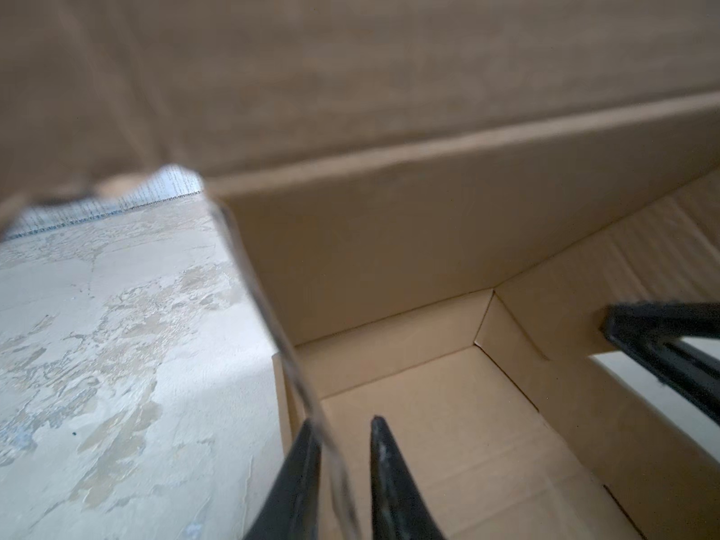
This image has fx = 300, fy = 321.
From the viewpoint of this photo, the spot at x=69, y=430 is 0.194 metres away.
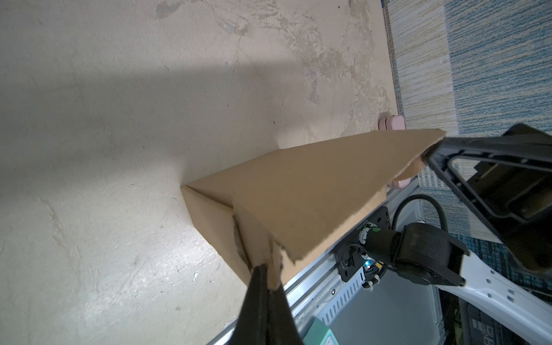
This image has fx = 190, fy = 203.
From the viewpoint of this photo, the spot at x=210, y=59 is 0.248 metres away.
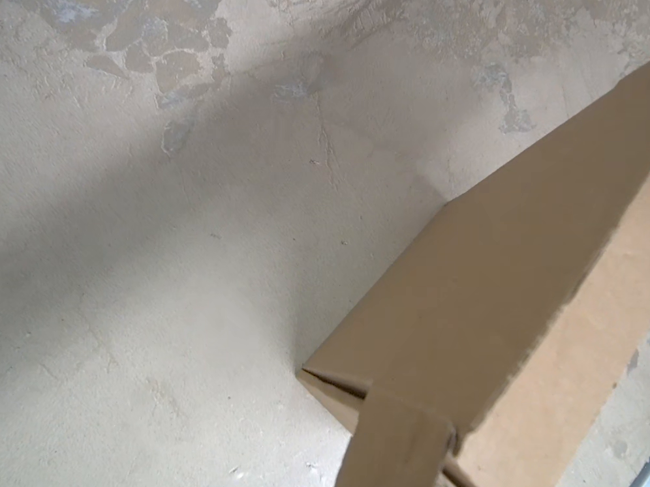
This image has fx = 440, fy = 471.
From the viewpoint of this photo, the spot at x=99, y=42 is 0.276 metres away.
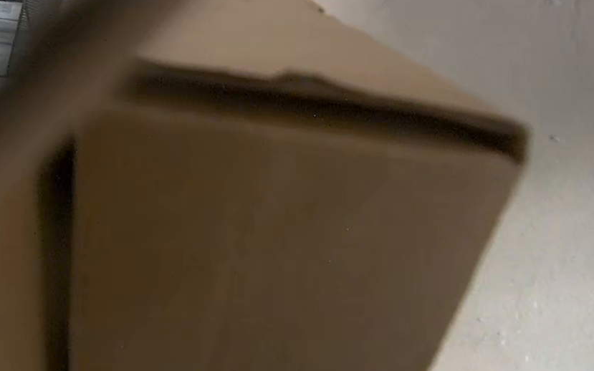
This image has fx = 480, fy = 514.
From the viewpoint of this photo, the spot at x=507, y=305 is 0.252 metres away.
